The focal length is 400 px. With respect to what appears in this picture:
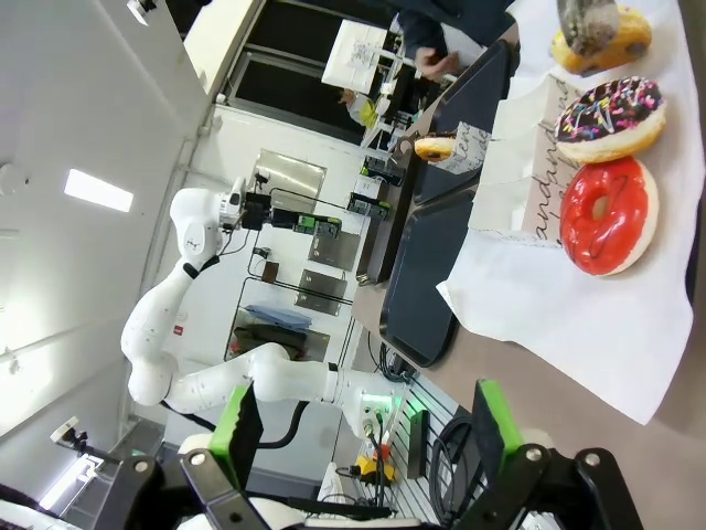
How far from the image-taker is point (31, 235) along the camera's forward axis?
6.840 ft

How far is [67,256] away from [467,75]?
3103 millimetres

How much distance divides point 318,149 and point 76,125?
2720 millimetres

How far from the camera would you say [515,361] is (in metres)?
0.364

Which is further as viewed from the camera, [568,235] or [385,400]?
[385,400]

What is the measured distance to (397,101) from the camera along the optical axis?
2.714 m

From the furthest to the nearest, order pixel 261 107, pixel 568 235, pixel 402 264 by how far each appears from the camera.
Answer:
pixel 261 107, pixel 402 264, pixel 568 235

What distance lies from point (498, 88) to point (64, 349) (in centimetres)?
352.0

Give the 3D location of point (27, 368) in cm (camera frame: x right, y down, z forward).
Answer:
(-242.2, 70.6, 218.8)

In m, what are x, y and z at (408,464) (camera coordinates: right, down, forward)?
(0.122, 0.426, 0.815)

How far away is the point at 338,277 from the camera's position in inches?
188.76

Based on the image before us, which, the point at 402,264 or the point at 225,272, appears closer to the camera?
the point at 402,264

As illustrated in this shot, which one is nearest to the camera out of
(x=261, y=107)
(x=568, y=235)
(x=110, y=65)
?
(x=568, y=235)

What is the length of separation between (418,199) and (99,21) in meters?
2.770

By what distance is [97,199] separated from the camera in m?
2.798

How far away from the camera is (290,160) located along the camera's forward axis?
441.6 centimetres

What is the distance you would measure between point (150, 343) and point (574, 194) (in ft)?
2.971

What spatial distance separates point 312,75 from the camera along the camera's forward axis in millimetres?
4319

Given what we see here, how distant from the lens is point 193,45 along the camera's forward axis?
3.643 metres

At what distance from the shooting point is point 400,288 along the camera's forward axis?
788mm

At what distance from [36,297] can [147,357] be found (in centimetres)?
228.8

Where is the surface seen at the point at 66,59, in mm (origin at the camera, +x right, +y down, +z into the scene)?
(-1890, -1407, 1863)

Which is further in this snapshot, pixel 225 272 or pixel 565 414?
pixel 225 272
